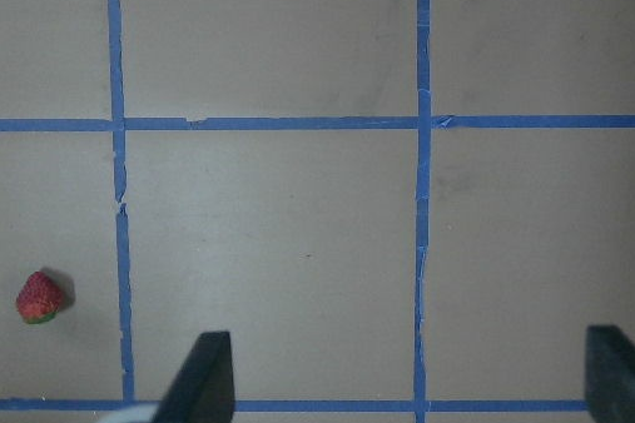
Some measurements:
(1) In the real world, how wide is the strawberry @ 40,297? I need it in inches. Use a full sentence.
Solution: A grasp on the strawberry @ 40,297 requires a jaw opening of about 1.2 inches.
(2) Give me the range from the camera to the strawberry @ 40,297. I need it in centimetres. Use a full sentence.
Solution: The estimated depth of the strawberry @ 40,297 from the camera is 45.2 centimetres.
